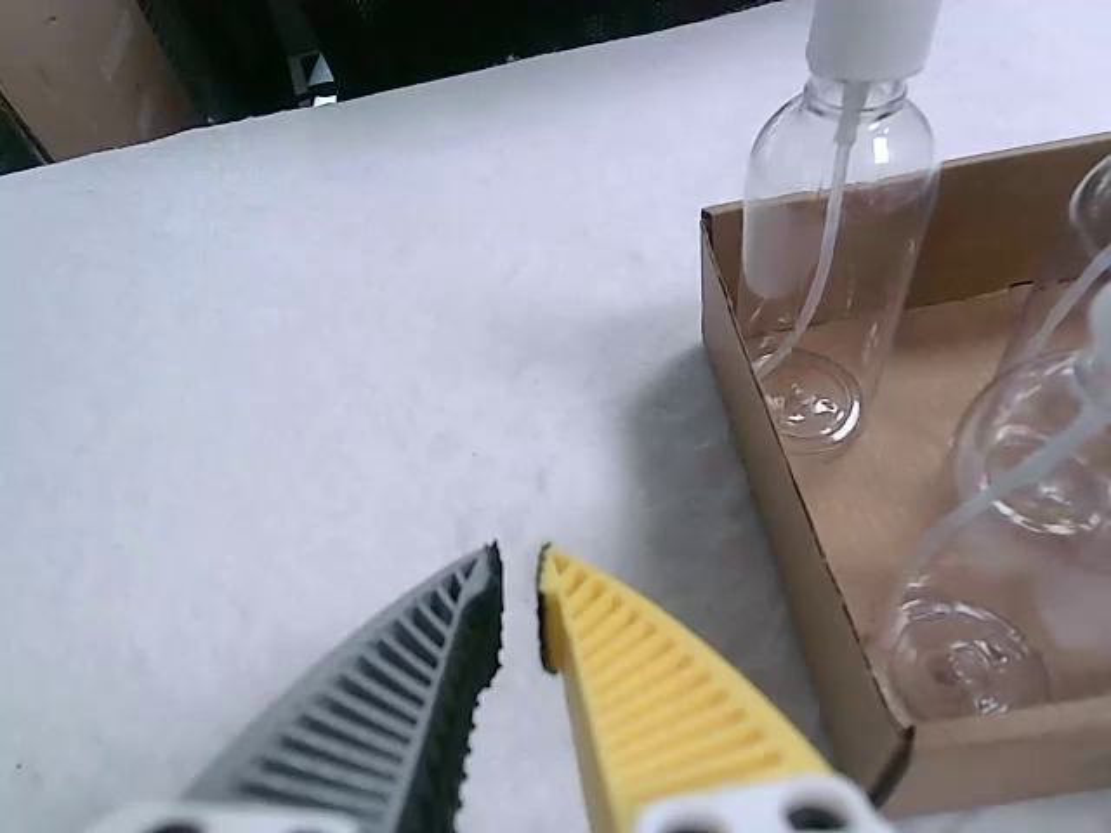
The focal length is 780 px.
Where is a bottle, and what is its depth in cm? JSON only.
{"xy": [842, 169], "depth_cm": 16.4}
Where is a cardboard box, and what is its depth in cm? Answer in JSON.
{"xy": [846, 519], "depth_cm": 21.0}
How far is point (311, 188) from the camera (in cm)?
35.6
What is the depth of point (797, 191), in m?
0.174
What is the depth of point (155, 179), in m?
0.383
